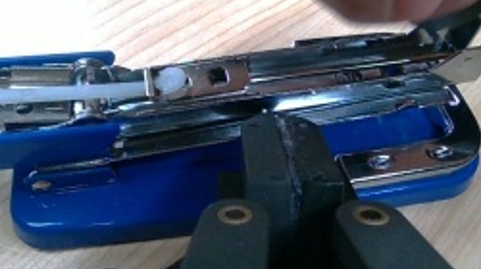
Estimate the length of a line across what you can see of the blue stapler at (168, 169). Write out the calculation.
Actual span ≈ 4.4 cm
Endpoints: (160, 65), (174, 234)
Span in the image = √((174 − 160)² + (234 − 65)²) = 170 px
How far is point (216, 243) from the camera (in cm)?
6.2
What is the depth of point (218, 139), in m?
0.106
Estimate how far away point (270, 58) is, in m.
0.105
